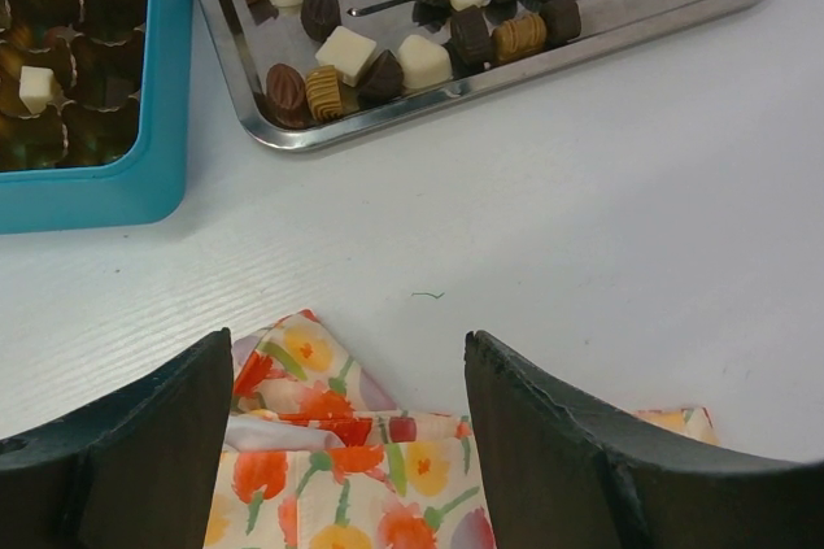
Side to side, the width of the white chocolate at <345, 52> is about 29 millimeters.
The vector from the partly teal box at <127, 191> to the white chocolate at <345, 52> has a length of 148 millimeters.
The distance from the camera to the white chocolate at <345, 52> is 327 millimeters.
